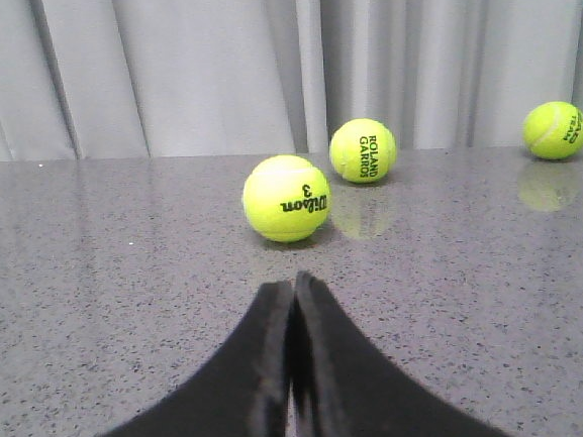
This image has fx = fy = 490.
### Guess how far the can at x=504, y=313 is from the lens.
Not in the image

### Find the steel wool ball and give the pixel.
Not in this picture

### Where in the image can you see a grey curtain?
x=201, y=61

